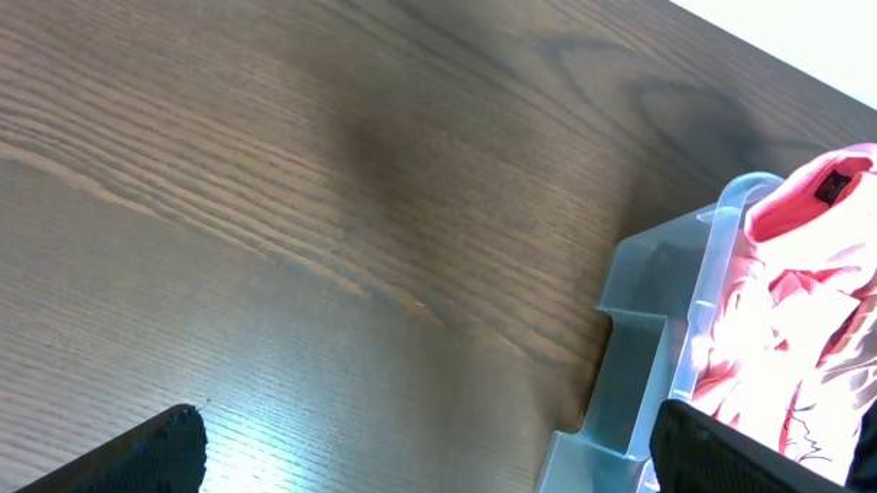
Input: how far ahead along the gripper direction is the pink garment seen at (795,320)
a. 14.5 centimetres
b. 8.4 centimetres
Output: a.
Input: Along the direction of approach, how far does the container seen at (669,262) lie ahead of the tips?
a. 22.1 centimetres
b. 38.9 centimetres
c. 7.1 centimetres
d. 12.5 centimetres
Output: a.
Input: left or right for the pink garment
a. left
b. right
Output: b.
Input: Must the end effector translate rightward to align with the container?
a. No
b. Yes
Output: b.
